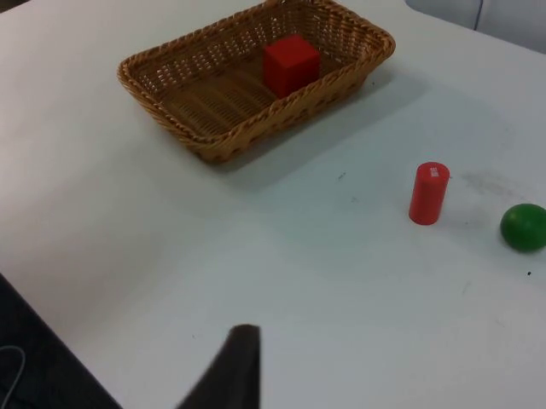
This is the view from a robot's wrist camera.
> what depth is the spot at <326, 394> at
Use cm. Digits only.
40.5
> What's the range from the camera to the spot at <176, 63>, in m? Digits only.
0.644
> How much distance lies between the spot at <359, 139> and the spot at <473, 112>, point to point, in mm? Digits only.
145
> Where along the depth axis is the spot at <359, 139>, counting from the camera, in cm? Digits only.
60.5
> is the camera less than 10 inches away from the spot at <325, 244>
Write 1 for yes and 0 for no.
0
